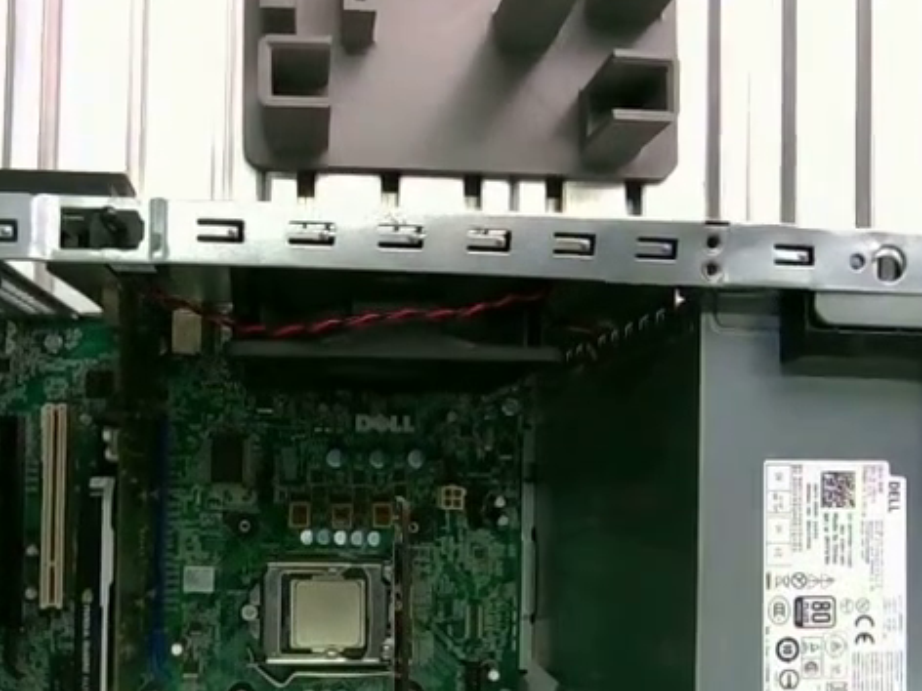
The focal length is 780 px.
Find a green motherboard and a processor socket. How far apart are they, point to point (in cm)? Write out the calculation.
Green motherboard: pixel (184, 553), depth ≈ 34.2 cm
Processor socket: pixel (323, 608), depth ≈ 34.1 cm
Offset in the image plane ≈ 6.6 cm
Depth offset = 34.2 - 34.1 = 0.1 cm
Total distance = sqrt(offset in the image plane^2 + depth offset^2) = sqrt(6.6^2 + 0.1^2) = 6.6 cm
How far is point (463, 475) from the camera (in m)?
0.352
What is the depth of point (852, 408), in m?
0.216
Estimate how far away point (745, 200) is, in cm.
37.7
